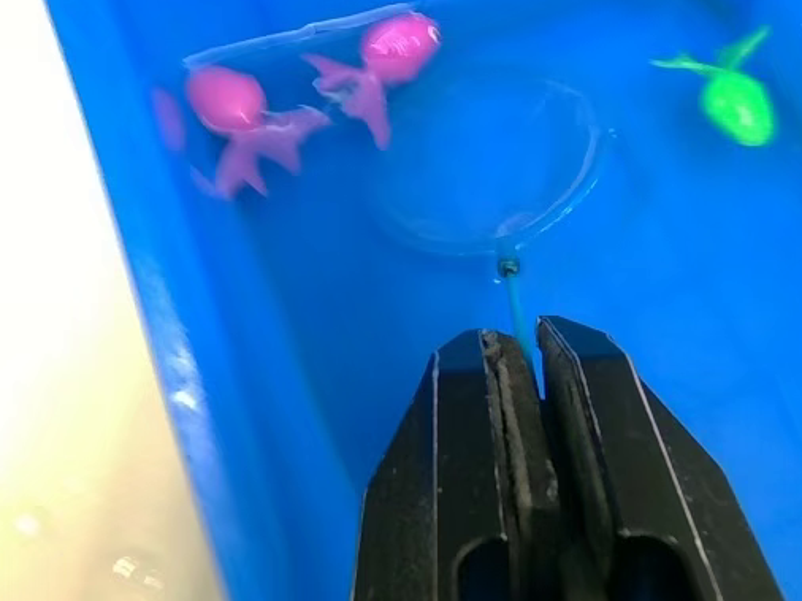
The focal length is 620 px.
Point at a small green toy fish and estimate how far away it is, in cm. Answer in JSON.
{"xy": [734, 99], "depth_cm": 16.8}
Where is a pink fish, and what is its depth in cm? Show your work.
Position in the image: (400, 43)
Edges: (341, 105), (425, 16)
Size in the image = sqrt((425 - 341)^2 + (105 - 16)^2) = 122 px
Physical size ≈ 3.5 cm
Distance from the camera = focal length * physical size / size in the image = 620 * 3.5 / 122 = 17.8 cm
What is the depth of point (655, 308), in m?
0.16
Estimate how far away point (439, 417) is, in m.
0.07
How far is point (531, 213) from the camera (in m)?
0.17
